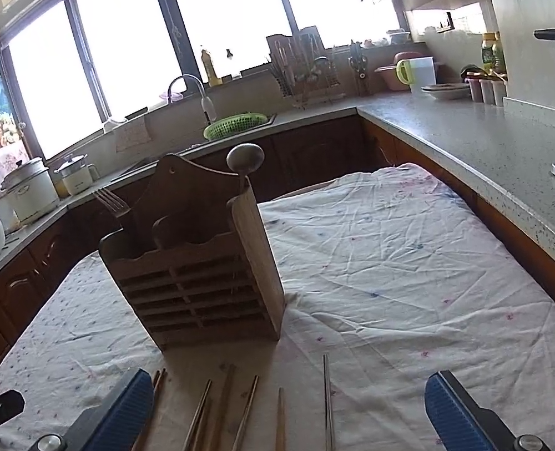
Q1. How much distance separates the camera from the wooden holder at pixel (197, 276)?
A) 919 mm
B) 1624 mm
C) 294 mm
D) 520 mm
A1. C) 294 mm

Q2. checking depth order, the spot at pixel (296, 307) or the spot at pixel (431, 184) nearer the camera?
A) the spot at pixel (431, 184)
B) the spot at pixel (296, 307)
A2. B) the spot at pixel (296, 307)

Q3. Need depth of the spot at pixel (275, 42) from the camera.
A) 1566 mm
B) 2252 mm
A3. A) 1566 mm

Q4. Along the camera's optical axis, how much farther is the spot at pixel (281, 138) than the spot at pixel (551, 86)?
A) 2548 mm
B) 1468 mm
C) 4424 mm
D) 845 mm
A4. D) 845 mm

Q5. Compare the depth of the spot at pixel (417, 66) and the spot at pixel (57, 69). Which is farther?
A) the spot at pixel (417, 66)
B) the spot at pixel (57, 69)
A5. B) the spot at pixel (57, 69)

